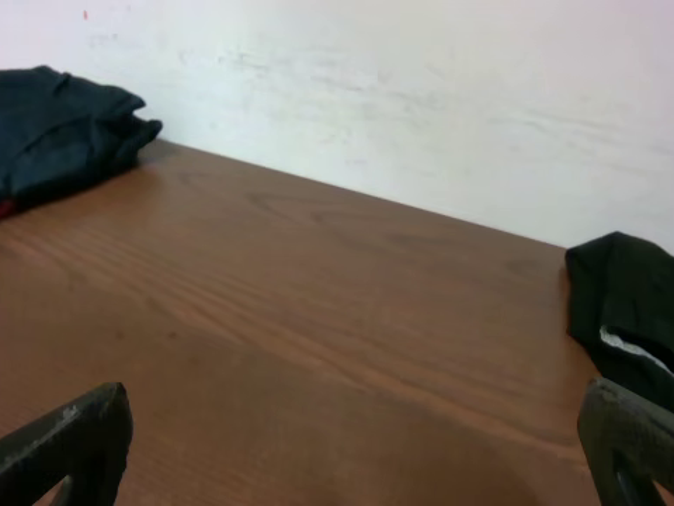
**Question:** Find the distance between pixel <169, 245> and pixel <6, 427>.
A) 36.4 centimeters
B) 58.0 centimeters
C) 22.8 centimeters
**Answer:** C)

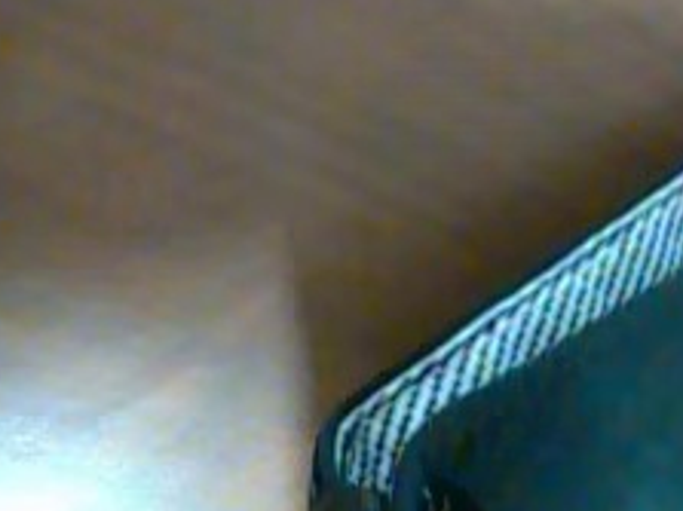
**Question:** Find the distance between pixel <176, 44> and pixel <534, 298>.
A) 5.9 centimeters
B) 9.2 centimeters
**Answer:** A)

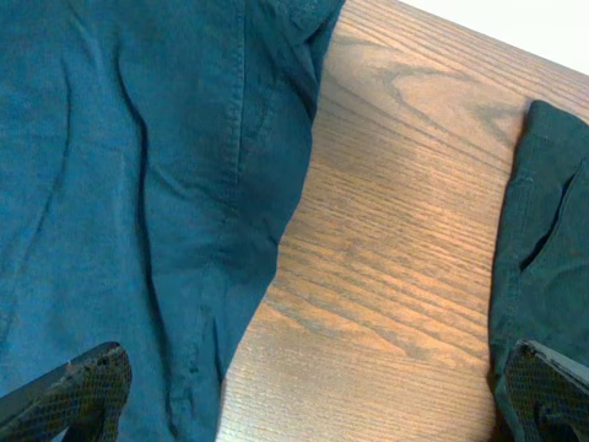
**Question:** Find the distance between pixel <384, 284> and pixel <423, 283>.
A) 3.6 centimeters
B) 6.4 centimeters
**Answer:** A)

